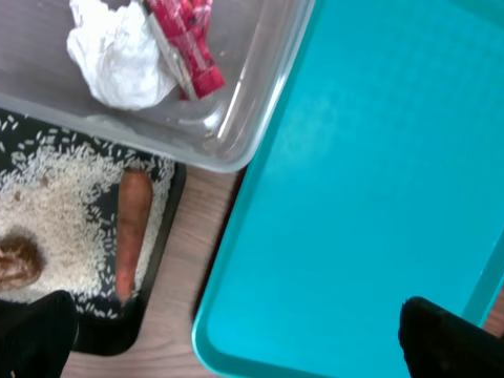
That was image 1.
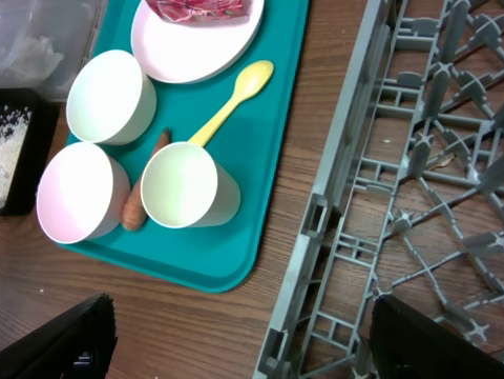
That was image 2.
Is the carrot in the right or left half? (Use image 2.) left
